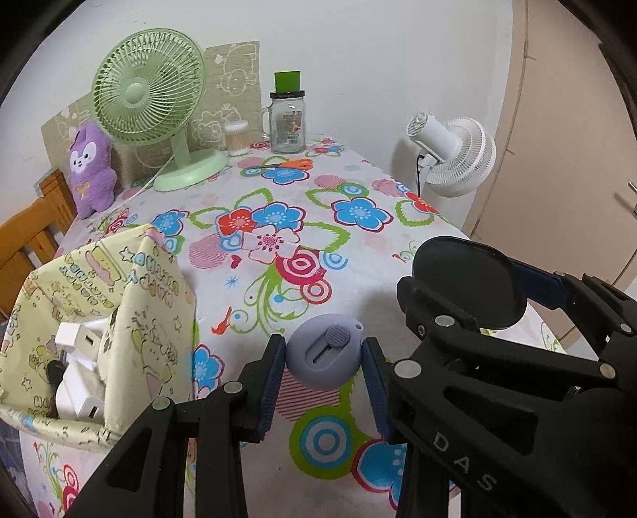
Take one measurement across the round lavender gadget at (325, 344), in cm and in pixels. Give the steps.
Actual size: about 4.0 cm
Edge pixels: (317, 390), (331, 313)
Size in the image = sqrt((331 - 317)^2 + (390 - 313)^2) = 78 px
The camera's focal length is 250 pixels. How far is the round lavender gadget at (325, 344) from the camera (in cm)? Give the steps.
Distance from the camera = focal length * actual size / size in the image = 250 * 4.0 / 78 = 12.8 cm
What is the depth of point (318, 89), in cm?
50.7
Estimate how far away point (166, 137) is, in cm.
30.7
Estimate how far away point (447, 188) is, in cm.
62.6
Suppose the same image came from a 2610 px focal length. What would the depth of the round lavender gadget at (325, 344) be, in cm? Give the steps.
Distance from the camera = focal length * actual size / size in the image = 2610 * 4.0 / 78 = 133.8 cm
